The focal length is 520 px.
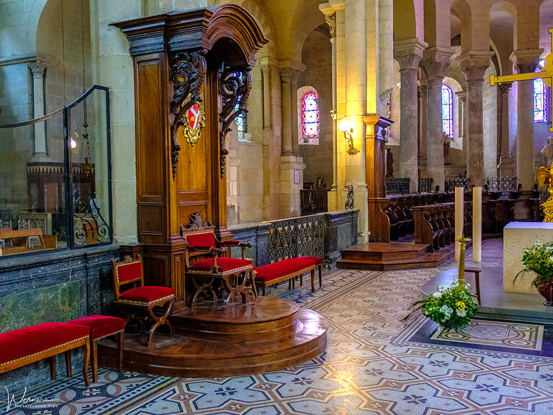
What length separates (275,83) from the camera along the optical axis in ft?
57.3

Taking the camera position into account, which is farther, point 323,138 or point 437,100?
point 323,138

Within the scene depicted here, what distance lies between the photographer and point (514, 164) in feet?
80.7

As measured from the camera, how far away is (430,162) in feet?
59.8

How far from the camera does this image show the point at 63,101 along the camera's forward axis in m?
12.8

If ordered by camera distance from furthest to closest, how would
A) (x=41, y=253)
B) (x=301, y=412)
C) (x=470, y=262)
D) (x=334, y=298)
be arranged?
(x=470, y=262) → (x=334, y=298) → (x=41, y=253) → (x=301, y=412)

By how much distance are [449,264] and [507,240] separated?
4012 mm

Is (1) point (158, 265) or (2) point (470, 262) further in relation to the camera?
(2) point (470, 262)

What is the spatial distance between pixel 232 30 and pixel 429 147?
14.2 meters

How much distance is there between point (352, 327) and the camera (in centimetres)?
594

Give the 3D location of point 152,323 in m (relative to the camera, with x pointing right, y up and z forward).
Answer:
(-1.20, -1.12, 5.06)

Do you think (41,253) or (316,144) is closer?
(41,253)

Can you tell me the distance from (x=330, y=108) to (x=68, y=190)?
1855 centimetres

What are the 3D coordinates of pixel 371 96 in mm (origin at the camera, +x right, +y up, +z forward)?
(2199, 2565, 12162)

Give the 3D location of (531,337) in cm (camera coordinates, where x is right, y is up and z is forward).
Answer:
(263, -134, 547)

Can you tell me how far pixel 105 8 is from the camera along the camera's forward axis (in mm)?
5133

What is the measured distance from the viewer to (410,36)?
52.9 ft

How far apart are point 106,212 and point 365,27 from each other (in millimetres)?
8593

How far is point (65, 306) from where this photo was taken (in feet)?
15.2

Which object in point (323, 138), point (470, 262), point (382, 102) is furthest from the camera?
point (323, 138)

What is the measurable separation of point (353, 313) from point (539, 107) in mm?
25228

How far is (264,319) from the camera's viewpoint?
4.85 meters

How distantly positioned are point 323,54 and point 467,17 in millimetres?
5854
